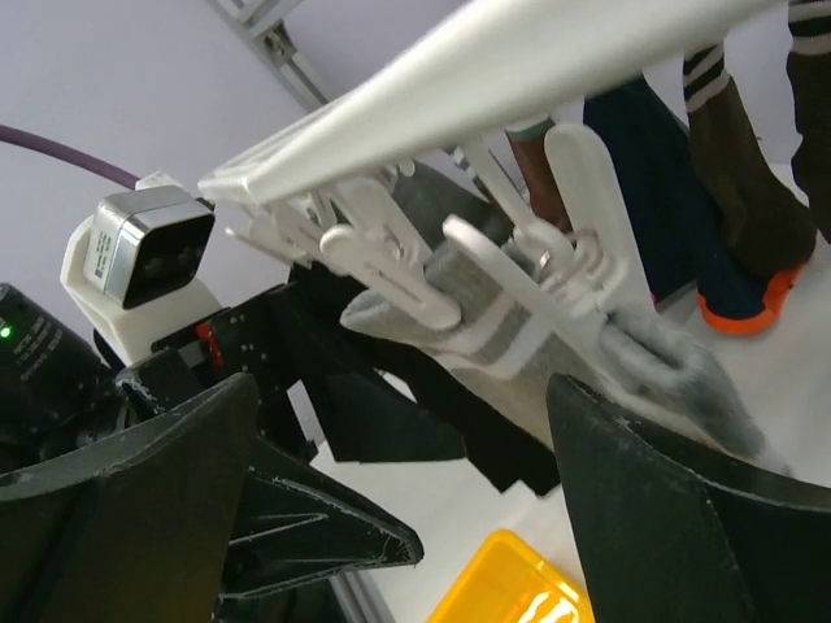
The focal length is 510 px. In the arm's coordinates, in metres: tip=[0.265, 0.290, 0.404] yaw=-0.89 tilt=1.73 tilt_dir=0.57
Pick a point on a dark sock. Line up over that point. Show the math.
Dark sock: pixel (636, 144)
Where the gripper would land: below the image
Offset right in the image ≈ 0.137 m
Offset up in the image ≈ 0.316 m
Image right, in the arm's axes = (cos(yaw), sin(yaw)) = (cos(-0.89), sin(-0.89)) = (0.629, -0.777)
Image up, in the arm's axes = (-sin(yaw), cos(yaw)) = (0.777, 0.629)
Move = offset right × image right + offset up × image up = 0.137 × (0.629, -0.777) + 0.316 × (0.777, 0.629) = (0.332, 0.092) m
New position = tip + move = (0.265, 0.290) + (0.332, 0.092) = (0.597, 0.382) m
Distance to move = √(0.332² + 0.092²) = 0.345 m
Already lined up (within 0.02 m)? 0.345 ≥ 0.02, so no
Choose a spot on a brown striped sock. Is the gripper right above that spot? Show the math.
Brown striped sock: pixel (727, 170)
Where the gripper would land: below the image
Offset right in the image ≈ 0.188 m
Offset up in the image ≈ 0.286 m
Image right, in the arm's axes = (cos(yaw), sin(yaw)) = (cos(-0.89), sin(-0.89)) = (0.629, -0.777)
Image up, in the arm's axes = (-sin(yaw), cos(yaw)) = (0.777, 0.629)
Move = offset right × image right + offset up × image up = 0.188 × (0.629, -0.777) + 0.286 × (0.777, 0.629) = (0.340, 0.034) m
New position = tip + move = (0.265, 0.290) + (0.340, 0.034) = (0.605, 0.324) m
Distance to move = √(0.340² + 0.034²) = 0.342 m
Lined up (within 0.02 m)? 0.342 ≥ 0.02, so no
